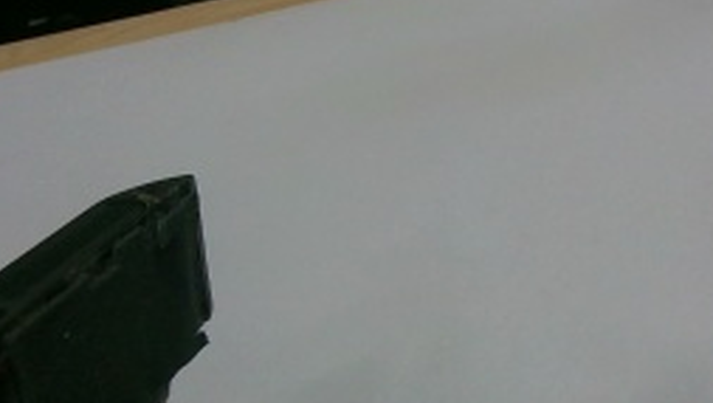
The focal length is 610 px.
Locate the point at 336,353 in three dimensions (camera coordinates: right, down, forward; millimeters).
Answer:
(-6, 49, 203)

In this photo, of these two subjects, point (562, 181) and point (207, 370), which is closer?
point (207, 370)

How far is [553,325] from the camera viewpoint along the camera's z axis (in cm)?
19.8

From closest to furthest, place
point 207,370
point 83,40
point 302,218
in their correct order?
point 207,370
point 302,218
point 83,40

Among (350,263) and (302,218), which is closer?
(350,263)

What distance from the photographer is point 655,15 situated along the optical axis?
1.185 feet

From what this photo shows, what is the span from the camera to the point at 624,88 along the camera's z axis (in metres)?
0.302

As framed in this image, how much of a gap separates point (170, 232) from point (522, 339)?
5.61 inches

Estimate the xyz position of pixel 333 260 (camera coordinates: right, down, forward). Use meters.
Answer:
(-0.008, 0.022, 0.236)

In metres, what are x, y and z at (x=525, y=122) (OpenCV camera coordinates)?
(0.082, -0.038, 0.289)

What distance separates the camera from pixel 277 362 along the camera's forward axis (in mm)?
204

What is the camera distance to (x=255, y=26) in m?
0.410

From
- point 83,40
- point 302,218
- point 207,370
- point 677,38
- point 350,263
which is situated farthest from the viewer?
point 83,40

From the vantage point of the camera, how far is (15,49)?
18.22 inches

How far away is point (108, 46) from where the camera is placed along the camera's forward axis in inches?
17.47

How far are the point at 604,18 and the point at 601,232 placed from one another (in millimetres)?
200

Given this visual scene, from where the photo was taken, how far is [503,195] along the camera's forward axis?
251 millimetres

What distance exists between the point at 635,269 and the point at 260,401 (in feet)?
0.443

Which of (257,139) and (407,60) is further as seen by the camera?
(407,60)

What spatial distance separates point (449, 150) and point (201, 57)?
17.9cm

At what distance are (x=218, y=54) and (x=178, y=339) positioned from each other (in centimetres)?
31.9

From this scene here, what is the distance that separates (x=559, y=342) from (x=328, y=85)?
0.198 meters

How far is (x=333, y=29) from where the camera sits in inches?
15.43
